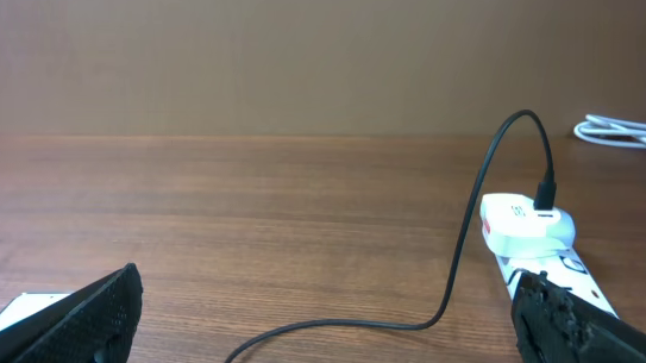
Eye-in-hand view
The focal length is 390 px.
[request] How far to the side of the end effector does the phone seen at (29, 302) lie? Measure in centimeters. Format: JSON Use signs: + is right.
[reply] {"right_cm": -26.4}
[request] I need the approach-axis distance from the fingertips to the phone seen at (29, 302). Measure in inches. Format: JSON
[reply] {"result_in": 6.9}
